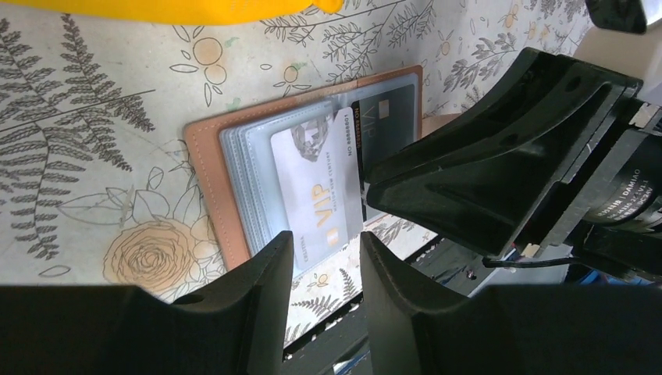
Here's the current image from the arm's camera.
| estimated depth of the spot at pixel column 77, row 80 | 120 mm. |
| camera range to the spot at pixel column 281, row 242 | 124 mm. |
| farther from lens, the spot at pixel column 311, row 344 or the spot at pixel column 132, row 346 | The spot at pixel column 311, row 344. |
| the spot at pixel column 634, row 197 range from camera | 166 mm. |
| measured depth of the spot at pixel column 239, row 144 | 154 mm. |
| measured depth of the spot at pixel column 603, row 62 | 168 mm. |
| the spot at pixel column 239, row 144 distance from the spot at pixel column 311, row 344 | 172 mm. |
